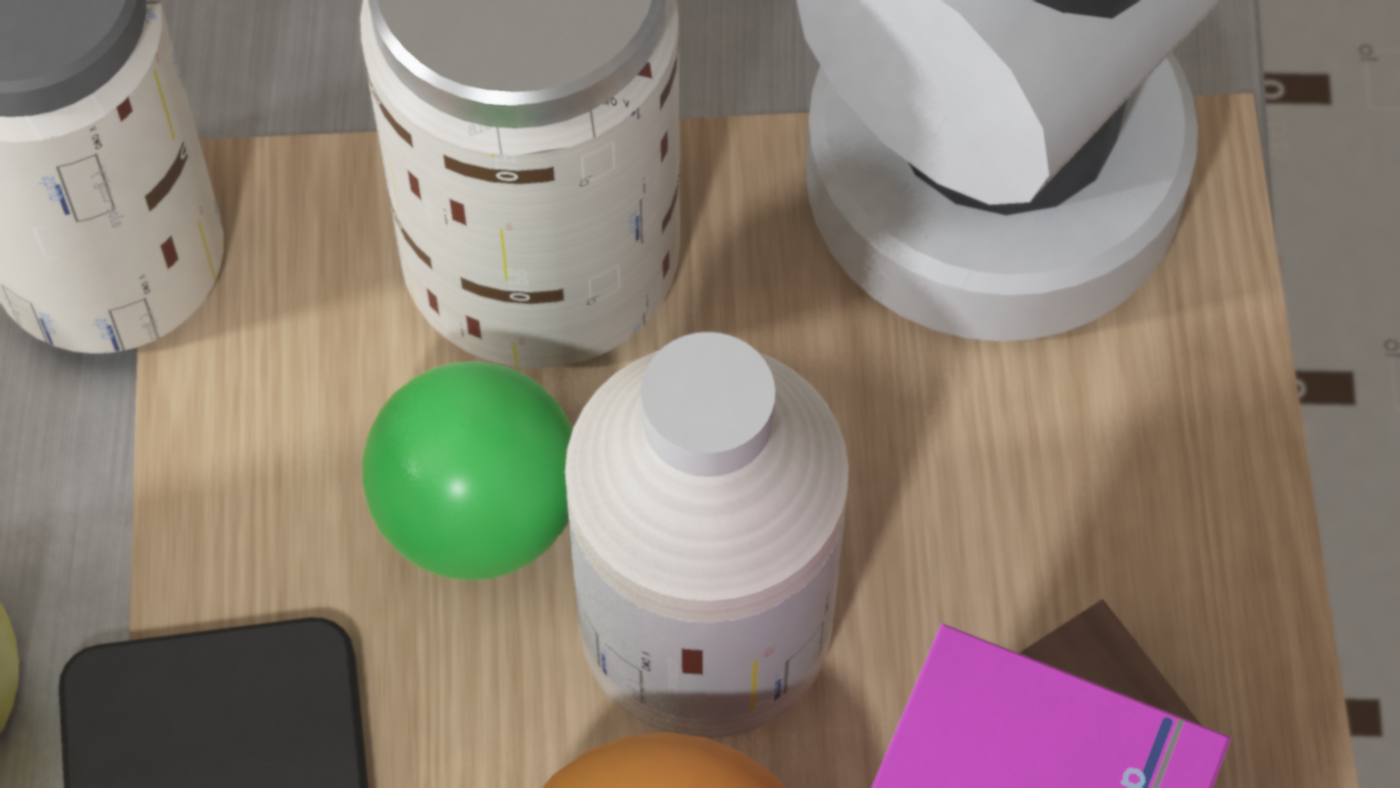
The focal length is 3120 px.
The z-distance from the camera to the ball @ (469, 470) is 77.9 centimeters.
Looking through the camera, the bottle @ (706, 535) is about 71.3 centimeters away.
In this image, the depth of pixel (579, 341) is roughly 83.5 centimeters.
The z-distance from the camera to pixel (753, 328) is 85.8 centimeters.
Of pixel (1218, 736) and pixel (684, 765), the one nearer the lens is pixel (1218, 736).
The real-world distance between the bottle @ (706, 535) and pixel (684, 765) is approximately 5.8 centimeters.
